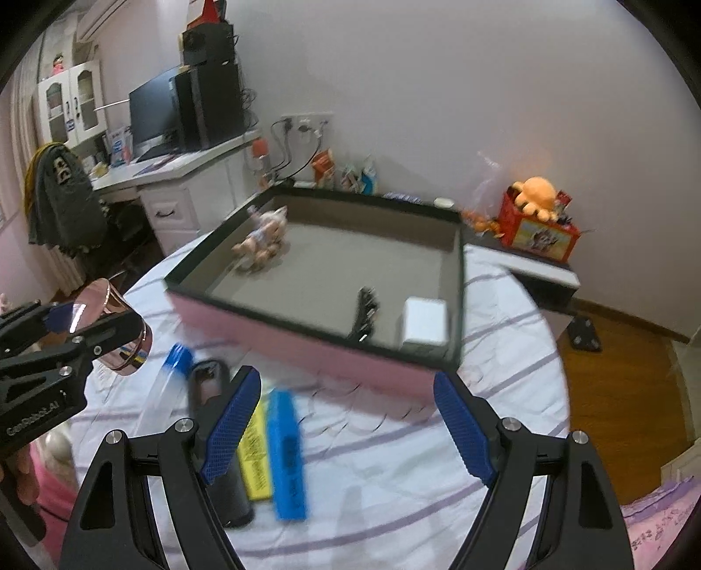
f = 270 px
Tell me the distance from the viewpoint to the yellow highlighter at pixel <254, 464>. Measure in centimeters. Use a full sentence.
From the lens, the yellow highlighter at pixel <254, 464> is about 15.7cm away.
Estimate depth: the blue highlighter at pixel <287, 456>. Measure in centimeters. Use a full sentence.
Along the camera's viewing axis, the blue highlighter at pixel <287, 456> is 16.0cm out.
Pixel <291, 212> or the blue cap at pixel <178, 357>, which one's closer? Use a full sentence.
Checking the blue cap at pixel <178, 357> against pixel <291, 212>, the one with less depth is the blue cap at pixel <178, 357>.
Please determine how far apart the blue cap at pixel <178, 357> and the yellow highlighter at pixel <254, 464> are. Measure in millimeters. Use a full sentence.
The distance from the blue cap at pixel <178, 357> to the yellow highlighter at pixel <254, 464> is 120mm.
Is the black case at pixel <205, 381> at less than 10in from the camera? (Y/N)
Y.
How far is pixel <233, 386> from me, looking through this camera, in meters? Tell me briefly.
Along the camera's viewing axis, pixel <233, 386> is 0.093m out.
